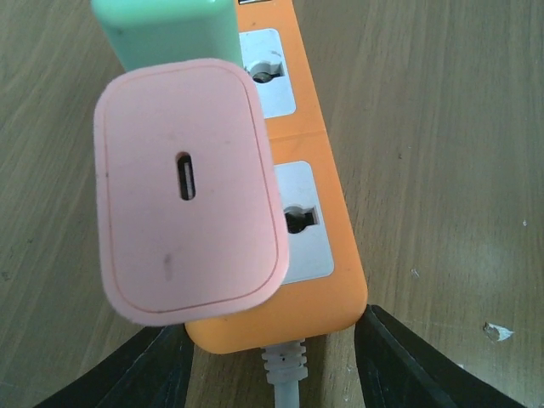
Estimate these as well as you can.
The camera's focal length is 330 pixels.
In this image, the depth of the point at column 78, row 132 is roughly 0.133 meters.
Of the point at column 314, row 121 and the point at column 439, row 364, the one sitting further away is the point at column 314, row 121.
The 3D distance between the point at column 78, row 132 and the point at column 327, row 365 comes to 0.129 meters.
